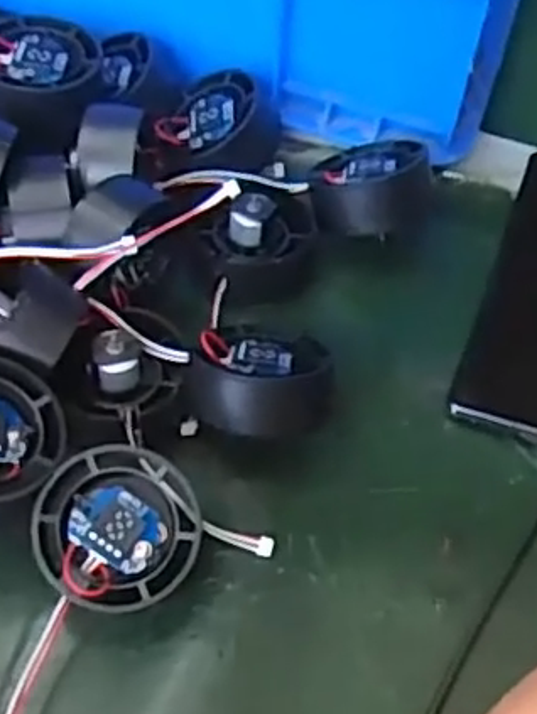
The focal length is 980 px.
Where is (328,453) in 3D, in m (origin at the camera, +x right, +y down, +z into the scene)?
(0.023, 0.037, 0.372)

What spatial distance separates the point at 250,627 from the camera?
323 mm

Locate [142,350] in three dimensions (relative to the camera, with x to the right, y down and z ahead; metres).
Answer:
(-0.047, -0.002, 0.368)

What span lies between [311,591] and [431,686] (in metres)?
0.051

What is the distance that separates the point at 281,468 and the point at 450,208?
16.8cm

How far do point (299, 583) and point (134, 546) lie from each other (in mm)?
59

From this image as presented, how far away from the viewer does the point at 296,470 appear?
366 millimetres

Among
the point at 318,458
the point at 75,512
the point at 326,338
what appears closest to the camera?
the point at 75,512

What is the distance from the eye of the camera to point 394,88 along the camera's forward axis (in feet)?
1.491

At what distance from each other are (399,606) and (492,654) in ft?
0.116

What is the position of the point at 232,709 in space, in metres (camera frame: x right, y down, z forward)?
(-0.012, 0.112, 0.305)

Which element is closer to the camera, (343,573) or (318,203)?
(343,573)

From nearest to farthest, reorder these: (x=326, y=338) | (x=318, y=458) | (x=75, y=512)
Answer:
(x=75, y=512) → (x=318, y=458) → (x=326, y=338)

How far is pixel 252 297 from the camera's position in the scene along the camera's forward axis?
423 mm

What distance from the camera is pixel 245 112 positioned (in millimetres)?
441

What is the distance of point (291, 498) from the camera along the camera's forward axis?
35.7 centimetres

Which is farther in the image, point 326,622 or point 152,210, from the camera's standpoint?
point 152,210

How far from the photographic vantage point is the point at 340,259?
0.448 meters

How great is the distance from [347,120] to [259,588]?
239mm

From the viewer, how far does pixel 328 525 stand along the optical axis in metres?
0.350

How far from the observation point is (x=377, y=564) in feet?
1.118

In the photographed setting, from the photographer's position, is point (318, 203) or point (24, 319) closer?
point (24, 319)

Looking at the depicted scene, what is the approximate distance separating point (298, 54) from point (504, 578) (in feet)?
0.841
